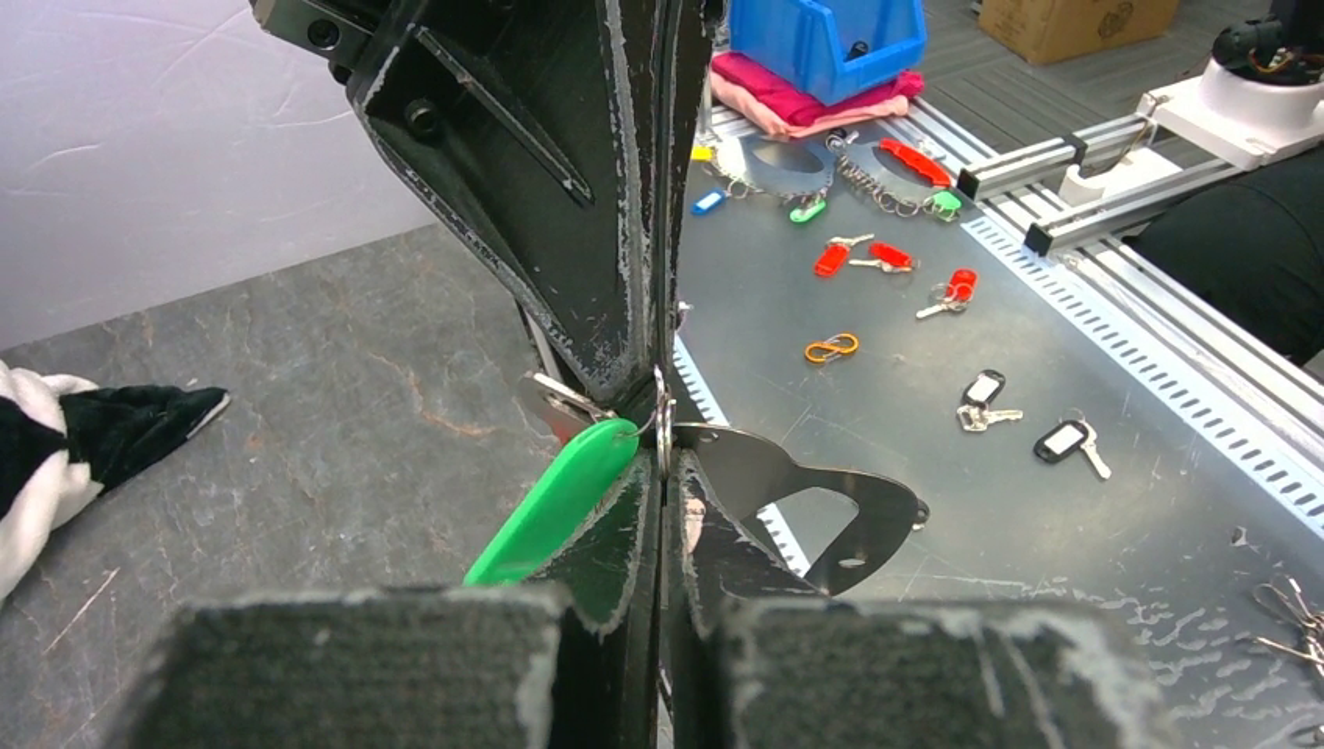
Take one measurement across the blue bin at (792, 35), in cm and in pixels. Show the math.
Actual size ≈ 23.6 cm
Edges: (740, 52), (921, 52)
Size in pixels = 921 - 740 = 181 px
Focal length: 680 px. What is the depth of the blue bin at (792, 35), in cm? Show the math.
Distance from the camera = focal length · actual size / size in pixels = 680 · 23.6 / 181 = 88.7 cm
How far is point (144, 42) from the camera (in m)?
0.62
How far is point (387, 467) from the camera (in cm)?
57.9
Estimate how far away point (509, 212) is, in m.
0.14
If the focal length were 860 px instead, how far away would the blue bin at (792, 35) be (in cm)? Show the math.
Distance from the camera = focal length · actual size / size in pixels = 860 · 23.6 / 181 = 112.1 cm
